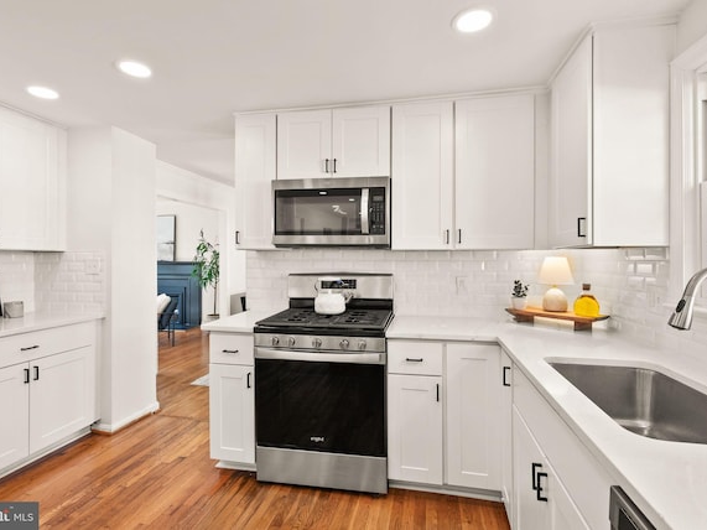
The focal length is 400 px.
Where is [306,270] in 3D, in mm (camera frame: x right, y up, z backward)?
(-347, -42, -2975)

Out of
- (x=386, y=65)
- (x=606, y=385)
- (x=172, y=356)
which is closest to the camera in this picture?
(x=606, y=385)

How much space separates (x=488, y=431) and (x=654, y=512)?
1.54 meters

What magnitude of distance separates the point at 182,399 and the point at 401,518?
2435mm

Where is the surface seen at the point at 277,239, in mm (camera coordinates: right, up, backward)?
(-496, 166, -2643)

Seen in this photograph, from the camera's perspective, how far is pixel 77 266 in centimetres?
309

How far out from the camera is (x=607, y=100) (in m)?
1.82

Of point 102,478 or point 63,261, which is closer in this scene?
point 102,478

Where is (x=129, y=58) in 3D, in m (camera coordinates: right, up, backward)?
(-1.15, 1.06, -2.06)

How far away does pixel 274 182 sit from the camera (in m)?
2.67

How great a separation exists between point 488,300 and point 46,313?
3.19 metres

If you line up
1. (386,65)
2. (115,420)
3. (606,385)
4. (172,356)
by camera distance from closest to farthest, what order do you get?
(606,385)
(386,65)
(115,420)
(172,356)

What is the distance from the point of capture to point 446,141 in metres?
2.55

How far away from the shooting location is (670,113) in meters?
1.75

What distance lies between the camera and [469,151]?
8.25 feet

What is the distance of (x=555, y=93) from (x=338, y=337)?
1.83 m

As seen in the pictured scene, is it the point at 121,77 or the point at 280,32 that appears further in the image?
the point at 121,77

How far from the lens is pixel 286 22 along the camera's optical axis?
5.77 ft

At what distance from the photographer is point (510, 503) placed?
193 cm

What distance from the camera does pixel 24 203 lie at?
2.81 m

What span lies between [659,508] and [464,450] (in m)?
1.60

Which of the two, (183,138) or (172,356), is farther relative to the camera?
(172,356)

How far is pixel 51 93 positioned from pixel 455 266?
2796mm
